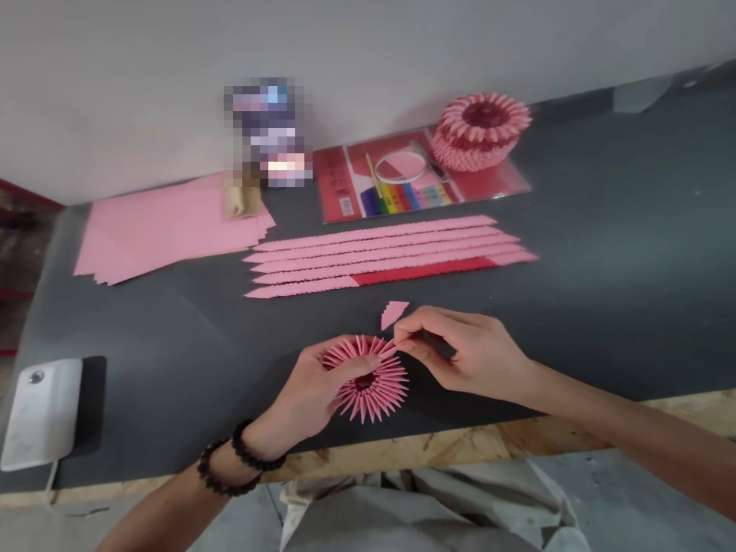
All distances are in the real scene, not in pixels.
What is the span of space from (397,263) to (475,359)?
0.595 feet

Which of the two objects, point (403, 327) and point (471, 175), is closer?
point (403, 327)

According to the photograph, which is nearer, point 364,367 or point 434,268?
point 364,367

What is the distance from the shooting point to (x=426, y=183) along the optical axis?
39.0cm

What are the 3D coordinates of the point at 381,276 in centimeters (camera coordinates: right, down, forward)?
(1.7, 0.1, 32.8)

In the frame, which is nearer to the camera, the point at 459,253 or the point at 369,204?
the point at 459,253

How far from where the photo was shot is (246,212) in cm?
37.1

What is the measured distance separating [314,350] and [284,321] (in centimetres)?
8.5

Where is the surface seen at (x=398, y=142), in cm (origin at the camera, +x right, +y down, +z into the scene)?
(4.9, -30.0, 42.4)

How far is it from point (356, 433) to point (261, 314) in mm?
215

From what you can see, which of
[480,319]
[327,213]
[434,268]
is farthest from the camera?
[327,213]

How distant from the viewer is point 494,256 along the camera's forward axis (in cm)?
33.8

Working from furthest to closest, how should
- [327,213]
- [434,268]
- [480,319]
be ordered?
[327,213] > [434,268] > [480,319]

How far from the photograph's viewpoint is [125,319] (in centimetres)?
31.9

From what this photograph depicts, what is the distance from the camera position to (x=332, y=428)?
259mm

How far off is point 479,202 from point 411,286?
202 millimetres

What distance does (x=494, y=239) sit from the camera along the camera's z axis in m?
0.348

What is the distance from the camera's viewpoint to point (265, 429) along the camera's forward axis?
20.6 cm

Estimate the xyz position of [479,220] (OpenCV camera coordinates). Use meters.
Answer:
(0.155, -0.103, 0.364)

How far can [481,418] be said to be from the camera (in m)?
0.270

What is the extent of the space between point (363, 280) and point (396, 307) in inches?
2.51

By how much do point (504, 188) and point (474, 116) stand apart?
14.6cm

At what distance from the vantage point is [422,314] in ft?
0.695
